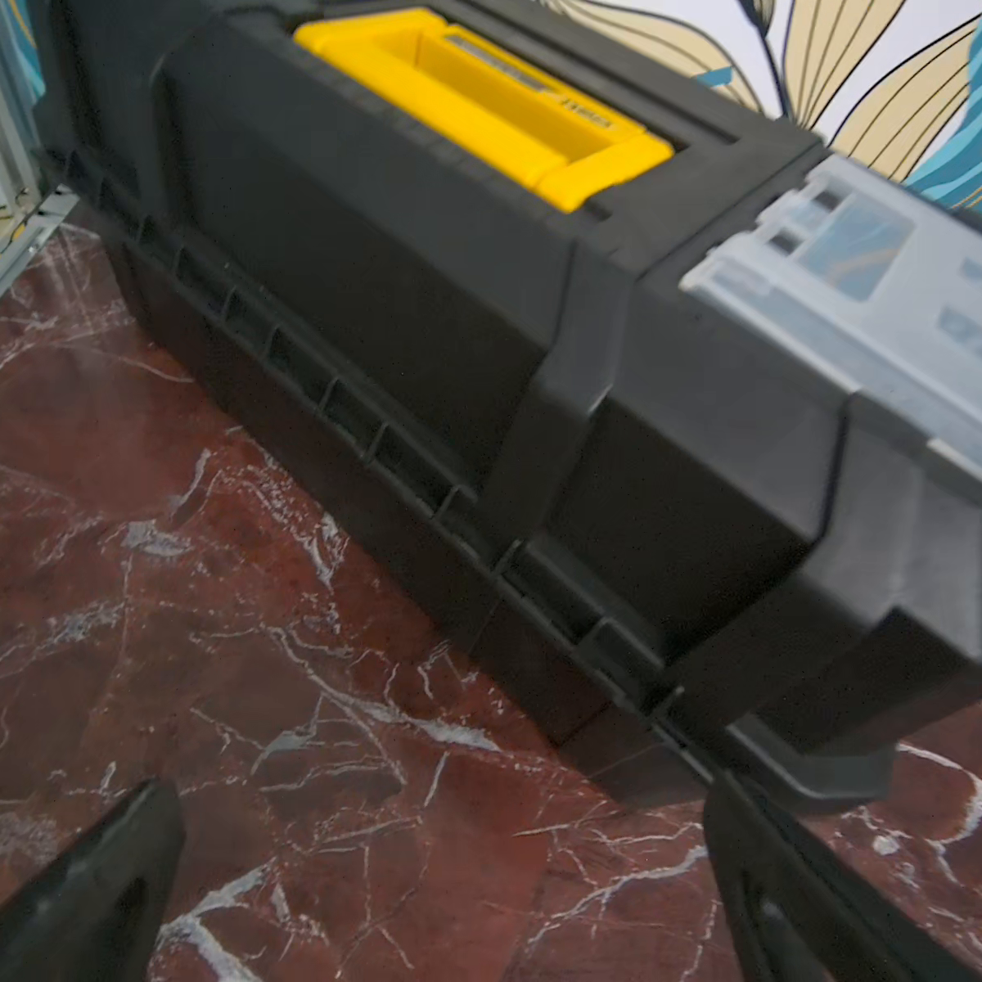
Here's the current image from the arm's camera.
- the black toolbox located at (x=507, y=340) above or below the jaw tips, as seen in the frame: above
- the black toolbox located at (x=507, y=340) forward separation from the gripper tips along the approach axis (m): 0.08
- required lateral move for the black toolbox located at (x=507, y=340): right
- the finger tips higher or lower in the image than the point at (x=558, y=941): higher
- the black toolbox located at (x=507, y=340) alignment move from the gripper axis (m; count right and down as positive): [0.02, -0.06]
